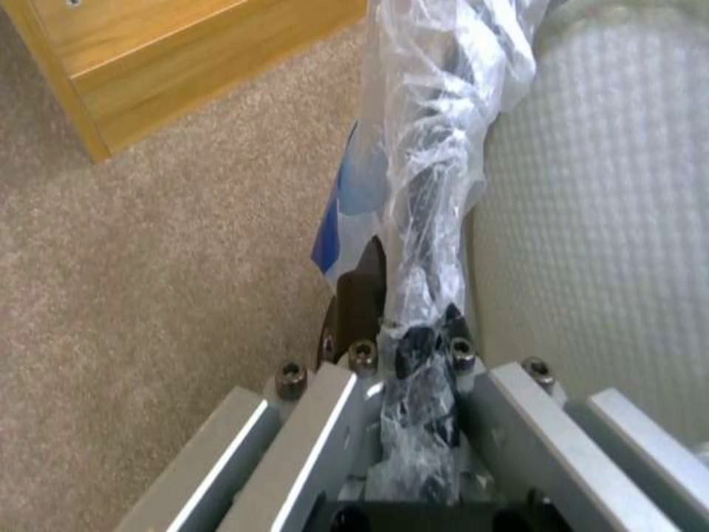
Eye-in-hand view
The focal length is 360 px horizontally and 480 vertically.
### Give the 3D distance separating the spot at (405,411) and the spot at (258,36).
44.2 centimetres.

### Let me know how far beyond the spot at (536,393) the spot at (90,117) sits along the viewing direction.
28.4 centimetres.

### For this image, determine the depth of the spot at (258,36).
44.6 centimetres.

### Quick one: depth of the spot at (63,279)?
36.2 centimetres.

### Give the 3D distance separating the spot at (228,68) and the spot at (63,279).
25.3 centimetres.

### Is the spot at (405,411) farther from the camera than the spot at (228,68), or is it the other way around?
The spot at (228,68).

